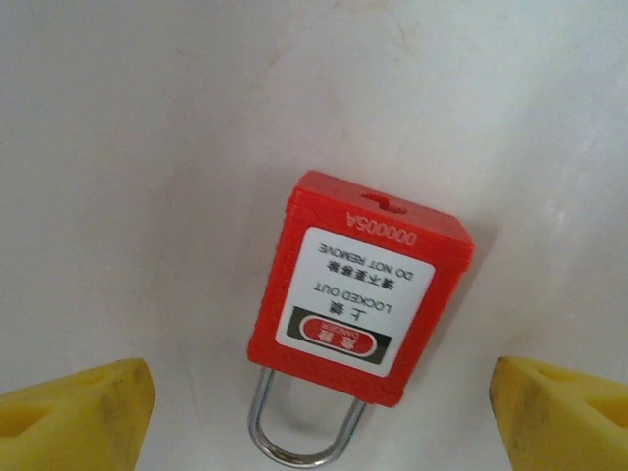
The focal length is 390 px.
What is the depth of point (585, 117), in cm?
8.2
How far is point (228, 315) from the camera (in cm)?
11.3
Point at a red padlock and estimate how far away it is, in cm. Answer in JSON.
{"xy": [369, 264], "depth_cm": 8.0}
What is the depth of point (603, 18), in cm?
7.5
